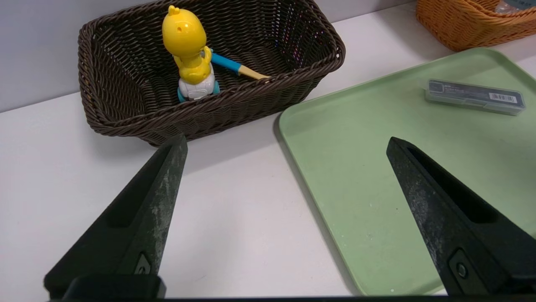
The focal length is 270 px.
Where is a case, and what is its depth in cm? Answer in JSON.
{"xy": [475, 97], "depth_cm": 37.3}
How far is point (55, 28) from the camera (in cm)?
35.9
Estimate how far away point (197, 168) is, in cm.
35.5
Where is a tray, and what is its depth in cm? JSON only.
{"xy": [368, 175], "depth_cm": 33.6}
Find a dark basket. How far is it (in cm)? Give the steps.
Location: (217, 105)
Edges: (79, 89), (340, 38)
Apparent size = √((340 - 79)² + (89 - 38)²) = 266 px
Actual size ≈ 30.4 cm
Depth = focal length · actual size / apparent size = 270 · 30.4 / 266 = 30.9 cm
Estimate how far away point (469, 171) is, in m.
0.332
